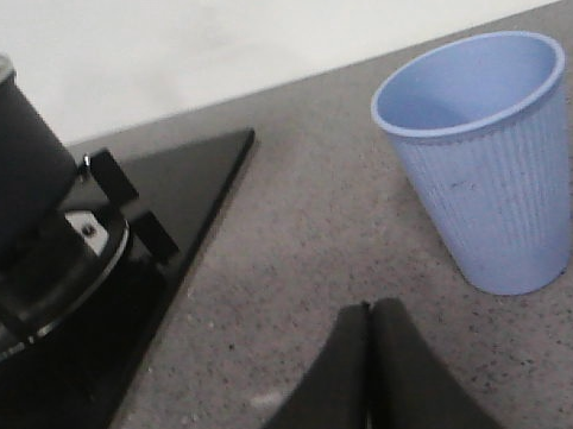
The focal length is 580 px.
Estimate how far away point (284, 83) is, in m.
0.61
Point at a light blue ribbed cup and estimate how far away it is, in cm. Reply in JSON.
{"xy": [465, 140], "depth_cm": 21.4}
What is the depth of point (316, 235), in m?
0.38
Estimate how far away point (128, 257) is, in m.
0.42
